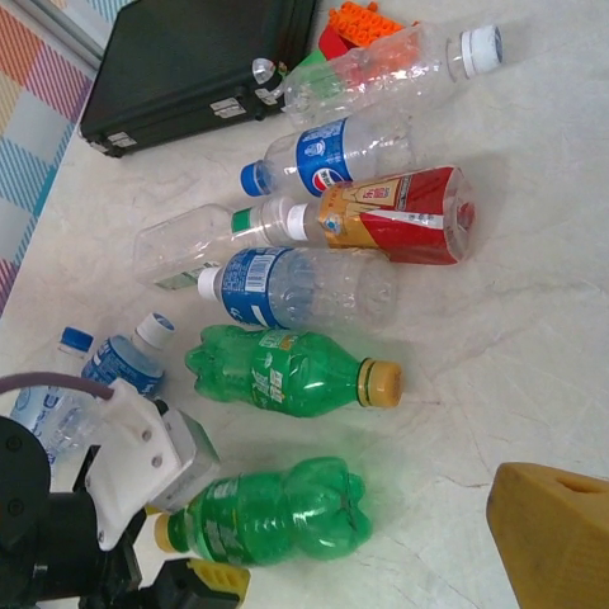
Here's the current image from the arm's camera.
If a person described the green plastic bottle near (256, 519) as being to the left of the white cap near (482, 47) here, did they get it right? yes
If I crop the image to keep only what lies left of the gripper, will the white cap near (482, 47) still be in the crop? no
